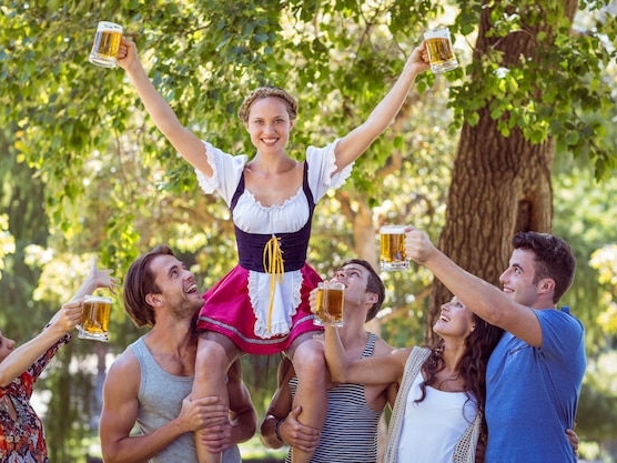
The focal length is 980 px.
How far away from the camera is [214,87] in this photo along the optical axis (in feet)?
19.4

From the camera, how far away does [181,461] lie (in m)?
3.76

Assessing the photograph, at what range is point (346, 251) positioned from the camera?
12116 mm

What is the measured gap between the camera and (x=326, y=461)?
3.79 m

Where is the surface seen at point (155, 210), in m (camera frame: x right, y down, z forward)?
(-1.79, -0.25, 11.47)

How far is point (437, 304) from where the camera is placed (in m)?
6.26

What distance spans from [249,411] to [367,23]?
3491 mm

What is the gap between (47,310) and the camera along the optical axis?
47.7 ft

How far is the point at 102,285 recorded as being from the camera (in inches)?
156

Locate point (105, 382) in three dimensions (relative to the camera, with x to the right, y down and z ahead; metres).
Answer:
(-0.77, 0.57, 3.72)

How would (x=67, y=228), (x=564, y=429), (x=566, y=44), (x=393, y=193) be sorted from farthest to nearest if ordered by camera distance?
1. (x=393, y=193)
2. (x=67, y=228)
3. (x=566, y=44)
4. (x=564, y=429)

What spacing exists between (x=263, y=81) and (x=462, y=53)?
168 inches

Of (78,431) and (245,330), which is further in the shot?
(78,431)

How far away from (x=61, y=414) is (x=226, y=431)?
37.0 feet

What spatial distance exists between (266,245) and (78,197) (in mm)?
3966

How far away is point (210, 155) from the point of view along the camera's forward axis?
152 inches

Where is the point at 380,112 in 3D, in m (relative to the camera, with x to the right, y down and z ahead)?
(0.28, -0.46, 3.78)

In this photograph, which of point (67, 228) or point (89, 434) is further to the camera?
point (89, 434)

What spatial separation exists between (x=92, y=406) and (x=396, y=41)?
34.2 feet

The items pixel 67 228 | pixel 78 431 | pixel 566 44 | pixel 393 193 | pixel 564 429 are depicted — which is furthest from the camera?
pixel 78 431

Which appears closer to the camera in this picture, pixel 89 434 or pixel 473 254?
pixel 473 254

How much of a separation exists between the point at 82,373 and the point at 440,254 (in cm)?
1223

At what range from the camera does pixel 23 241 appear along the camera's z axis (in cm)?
1450
